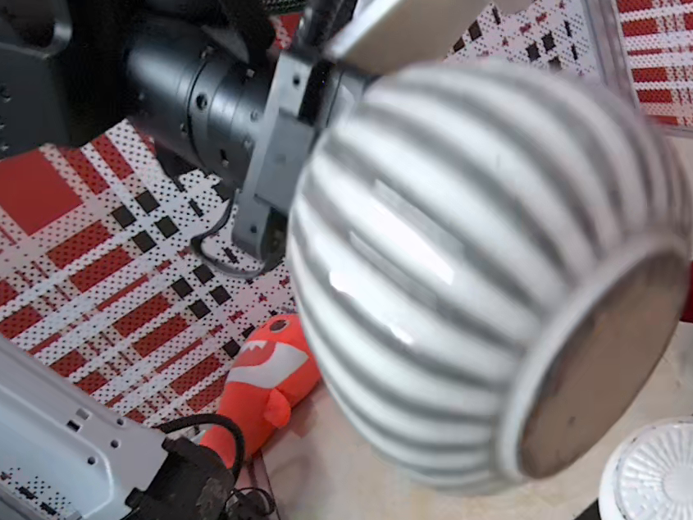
I need to know if the surface at column 121, row 296 is closer than 38 in to the camera.
[A] No
[B] Yes
Answer: [B] Yes
I need to know if the surface at column 87, row 292 is closer than 15 in to the camera.
[A] No
[B] Yes
Answer: [A] No
I need to know if the surface at column 362, row 384 is closer than 10 in to the camera.
[A] Yes
[B] No
Answer: [A] Yes
I need to know if the surface at column 125, row 420 is closer than 9 in to the camera.
[A] Yes
[B] No
Answer: [B] No
I need to know if the surface at column 97, row 50 is closer than 20 in to the camera.
[A] Yes
[B] No
Answer: [A] Yes
I need to know if the surface at column 67, row 158 is closer than 50 in to the camera.
[A] No
[B] Yes
Answer: [B] Yes
Calculate the distance from the surface at column 87, row 292 to the surface at column 125, row 420.
[A] 12.2 in
[B] 7.9 in
[C] 18.8 in
[D] 5.1 in
Answer: [A] 12.2 in
